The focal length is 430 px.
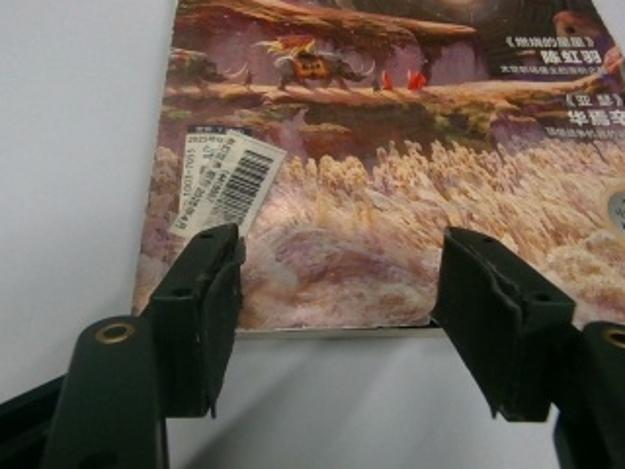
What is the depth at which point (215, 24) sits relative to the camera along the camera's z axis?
15.6 centimetres

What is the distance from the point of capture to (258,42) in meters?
0.156

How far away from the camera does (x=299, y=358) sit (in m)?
0.112

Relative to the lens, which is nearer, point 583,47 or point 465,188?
point 465,188

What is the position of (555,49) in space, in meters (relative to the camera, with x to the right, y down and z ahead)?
(0.106, -0.080, 0.186)

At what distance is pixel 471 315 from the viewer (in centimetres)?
8.3

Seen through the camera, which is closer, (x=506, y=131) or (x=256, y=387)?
(x=256, y=387)

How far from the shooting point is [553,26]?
194 millimetres

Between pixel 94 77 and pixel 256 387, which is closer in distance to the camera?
pixel 256 387

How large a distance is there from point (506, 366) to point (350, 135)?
92 millimetres

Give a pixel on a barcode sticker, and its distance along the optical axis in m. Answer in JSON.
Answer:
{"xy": [227, 180], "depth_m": 0.124}

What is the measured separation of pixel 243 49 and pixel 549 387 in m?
0.139

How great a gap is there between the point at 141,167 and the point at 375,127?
78mm

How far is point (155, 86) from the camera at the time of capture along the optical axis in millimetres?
147

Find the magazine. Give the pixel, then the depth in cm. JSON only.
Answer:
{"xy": [430, 147], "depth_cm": 14.7}

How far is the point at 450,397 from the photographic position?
115 mm

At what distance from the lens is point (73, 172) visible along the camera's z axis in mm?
125

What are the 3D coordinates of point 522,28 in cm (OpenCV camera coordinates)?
(9.3, -9.2, 19.1)

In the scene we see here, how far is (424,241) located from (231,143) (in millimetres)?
66
